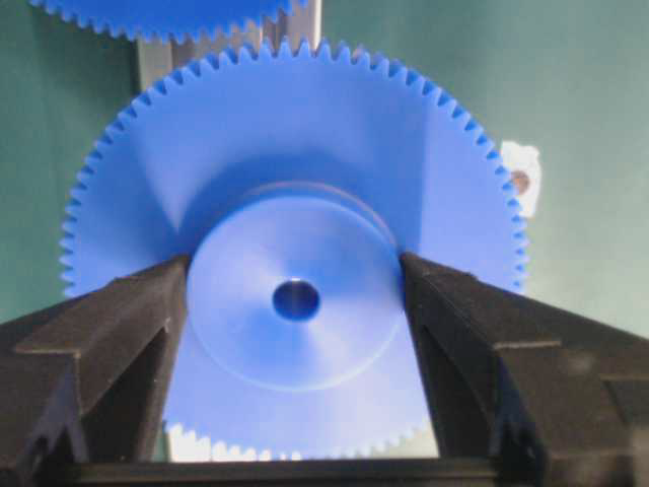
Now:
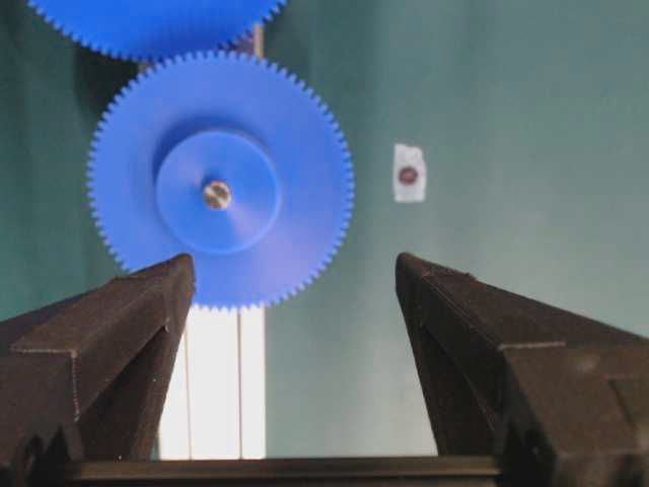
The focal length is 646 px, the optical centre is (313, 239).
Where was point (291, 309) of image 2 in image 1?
hidden
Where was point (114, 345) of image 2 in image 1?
on the gripper
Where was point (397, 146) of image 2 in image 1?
[504, 145]
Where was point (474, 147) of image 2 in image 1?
[610, 145]
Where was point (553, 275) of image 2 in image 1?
out of view
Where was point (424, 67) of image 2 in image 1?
[552, 33]
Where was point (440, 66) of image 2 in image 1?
[576, 32]
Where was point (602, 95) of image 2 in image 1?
out of view
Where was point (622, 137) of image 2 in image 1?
out of view
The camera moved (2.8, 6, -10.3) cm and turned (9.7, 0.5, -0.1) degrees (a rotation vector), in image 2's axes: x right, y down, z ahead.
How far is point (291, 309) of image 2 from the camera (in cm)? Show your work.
In image 1: hidden, so can't triangulate
Depth ≈ 39.7 cm
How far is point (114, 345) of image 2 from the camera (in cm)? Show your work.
In image 1: it moves with the camera, so can't triangulate
Depth ≈ 11.3 cm
